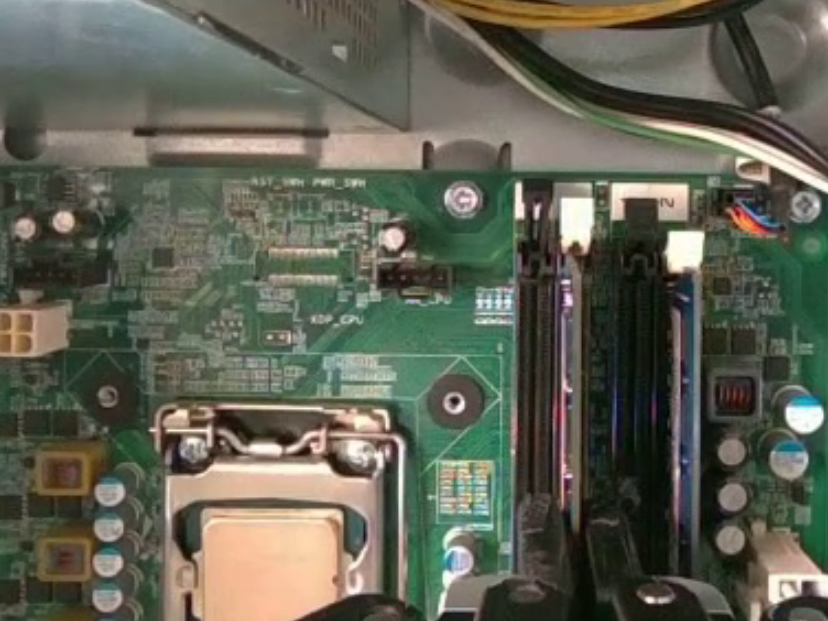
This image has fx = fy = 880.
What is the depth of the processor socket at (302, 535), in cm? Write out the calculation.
True size ≈ 4.9 cm
Endpoints: (163, 541), (401, 532)
Apparent size = √((401 - 163)² + (541 - 532)²) = 238 px
Distance = focal length · true size / apparent size = 880 · 4.9 / 238 = 18.1 cm
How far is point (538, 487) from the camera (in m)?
0.172
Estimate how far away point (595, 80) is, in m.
0.183
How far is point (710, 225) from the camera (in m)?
0.186
